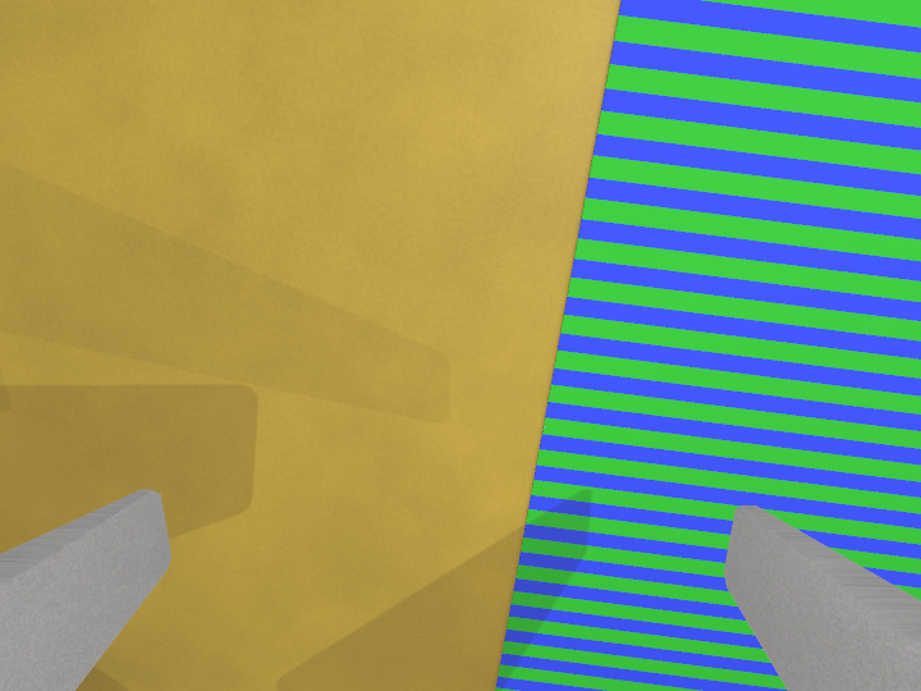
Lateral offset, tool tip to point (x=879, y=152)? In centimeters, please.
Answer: 9.2 cm to the right.
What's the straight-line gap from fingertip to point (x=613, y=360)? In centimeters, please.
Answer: Roughly 5.7 cm.
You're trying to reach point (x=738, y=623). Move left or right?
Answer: Right.
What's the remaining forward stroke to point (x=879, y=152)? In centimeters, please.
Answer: Roughly 3.3 cm.
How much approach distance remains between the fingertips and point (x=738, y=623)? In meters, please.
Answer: Roughly 0.033 m.
